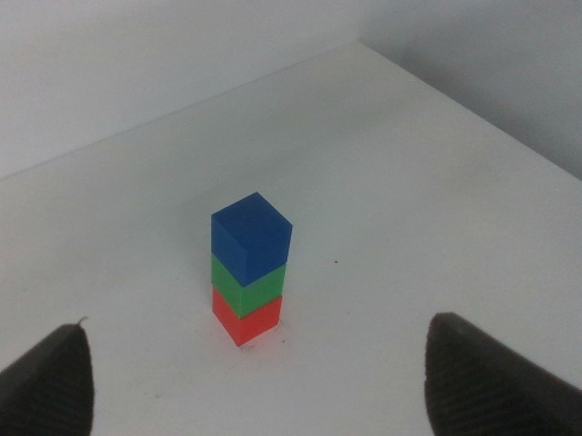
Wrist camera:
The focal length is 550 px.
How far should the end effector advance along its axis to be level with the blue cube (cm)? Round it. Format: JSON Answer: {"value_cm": 31}
